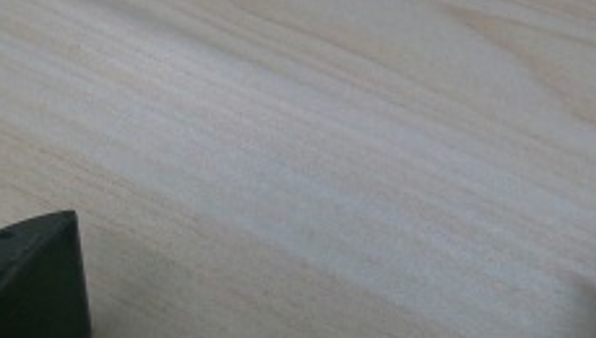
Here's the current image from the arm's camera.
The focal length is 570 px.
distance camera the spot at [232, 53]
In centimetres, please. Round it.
around 13 centimetres
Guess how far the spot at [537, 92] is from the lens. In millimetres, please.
around 119 millimetres
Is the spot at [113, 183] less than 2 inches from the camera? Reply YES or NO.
NO
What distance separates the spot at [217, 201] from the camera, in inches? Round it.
around 4 inches
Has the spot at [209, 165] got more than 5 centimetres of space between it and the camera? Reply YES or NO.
YES
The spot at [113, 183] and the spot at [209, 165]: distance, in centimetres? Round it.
around 2 centimetres
